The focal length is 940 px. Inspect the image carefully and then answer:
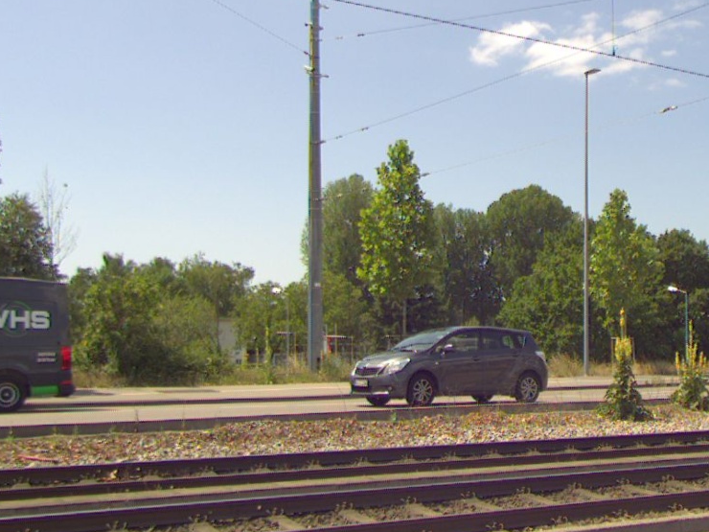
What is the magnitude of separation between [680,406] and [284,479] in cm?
1094

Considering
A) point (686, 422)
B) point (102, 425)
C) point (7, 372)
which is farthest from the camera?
point (7, 372)

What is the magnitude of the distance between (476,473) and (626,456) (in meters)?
2.59

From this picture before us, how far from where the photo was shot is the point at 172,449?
11969mm

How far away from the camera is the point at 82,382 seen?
19.4m

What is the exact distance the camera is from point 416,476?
9618 millimetres

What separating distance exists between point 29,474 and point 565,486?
570 cm

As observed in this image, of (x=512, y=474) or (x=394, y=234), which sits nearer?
(x=512, y=474)

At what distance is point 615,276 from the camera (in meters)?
41.7

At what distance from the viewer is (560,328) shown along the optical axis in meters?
73.9

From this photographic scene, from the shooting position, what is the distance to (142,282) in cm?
2806

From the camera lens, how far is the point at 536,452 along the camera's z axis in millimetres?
11612

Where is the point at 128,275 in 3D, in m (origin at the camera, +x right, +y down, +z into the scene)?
(-6.41, 0.30, 28.08)

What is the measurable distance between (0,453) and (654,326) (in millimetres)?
69475

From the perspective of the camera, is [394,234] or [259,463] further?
[394,234]

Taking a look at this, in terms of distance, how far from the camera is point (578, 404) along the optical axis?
17147 mm

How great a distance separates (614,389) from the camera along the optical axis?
17.1 meters

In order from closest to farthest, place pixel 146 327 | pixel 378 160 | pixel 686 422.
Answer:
pixel 686 422 → pixel 146 327 → pixel 378 160

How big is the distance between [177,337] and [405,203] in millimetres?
9451

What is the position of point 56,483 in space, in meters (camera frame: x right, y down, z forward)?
(-2.79, 1.99, 9.17)

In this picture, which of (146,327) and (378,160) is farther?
(378,160)

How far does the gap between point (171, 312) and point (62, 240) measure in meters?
3.82

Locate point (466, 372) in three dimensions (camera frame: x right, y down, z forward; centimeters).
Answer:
(231, 211, 1914)
